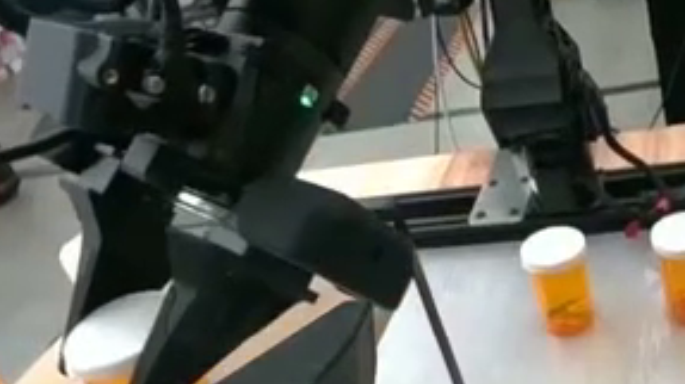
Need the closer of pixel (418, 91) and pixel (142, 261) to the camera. Pixel (142, 261).
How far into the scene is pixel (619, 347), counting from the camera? ~507 mm.
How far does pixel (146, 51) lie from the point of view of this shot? ~274 mm.
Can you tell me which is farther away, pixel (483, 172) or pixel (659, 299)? Pixel (483, 172).
